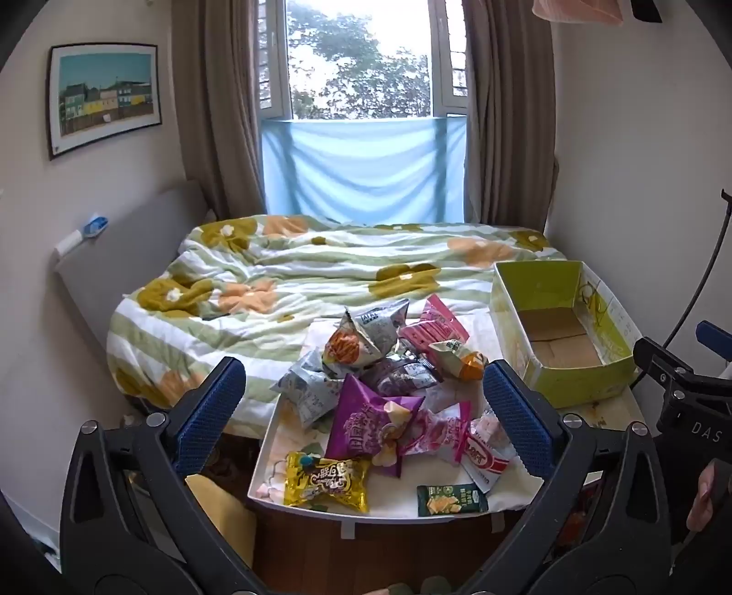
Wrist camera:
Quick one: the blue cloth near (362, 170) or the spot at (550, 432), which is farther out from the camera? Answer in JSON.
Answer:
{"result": "blue cloth near (362, 170)"}
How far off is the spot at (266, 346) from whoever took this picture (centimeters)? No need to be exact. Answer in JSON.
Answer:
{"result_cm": 84}
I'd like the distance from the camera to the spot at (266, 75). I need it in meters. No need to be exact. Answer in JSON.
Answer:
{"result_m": 1.29}
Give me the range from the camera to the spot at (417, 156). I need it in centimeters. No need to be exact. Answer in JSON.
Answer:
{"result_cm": 158}
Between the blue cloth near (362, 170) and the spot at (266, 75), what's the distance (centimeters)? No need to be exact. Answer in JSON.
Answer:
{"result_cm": 88}
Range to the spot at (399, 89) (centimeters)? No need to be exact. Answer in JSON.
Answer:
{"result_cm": 138}
